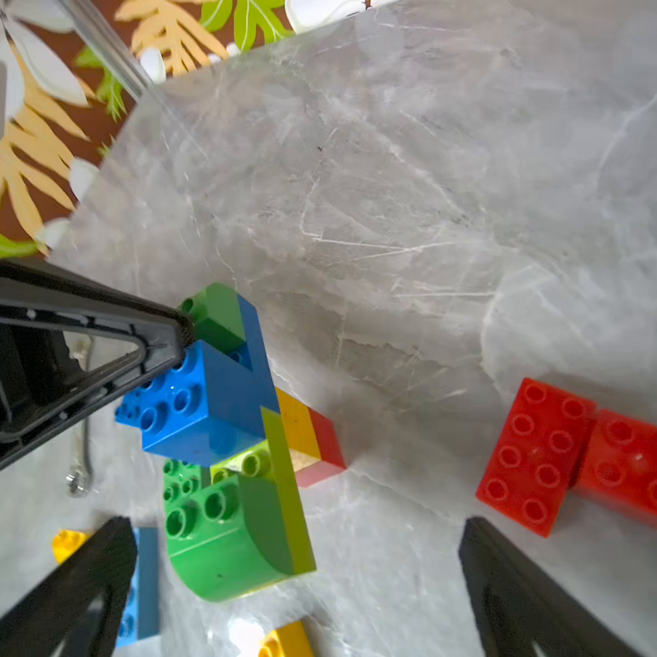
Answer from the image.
**If this shot were displayed unmirrored, unlike a selfie preview, is the lego at pixel [639, 471] on the left or right of the blue brick at pixel [139, 626]?
(A) left (B) right**
(B)

**Interpolating halfway from the lego at pixel [639, 471] toward the small green brick at pixel [212, 306], is the new point to the right or left of where you started?
(A) right (B) left**
(B)

**If the image were rotated by four quarter turns, would the blue brick at pixel [139, 626] sit on the right or left?
(A) right (B) left**
(B)

**If a function returns true when its first argument is farther from the camera, does `check(the blue brick at pixel [139, 626], the lego at pixel [639, 471])` return true?
(A) yes (B) no**
(A)

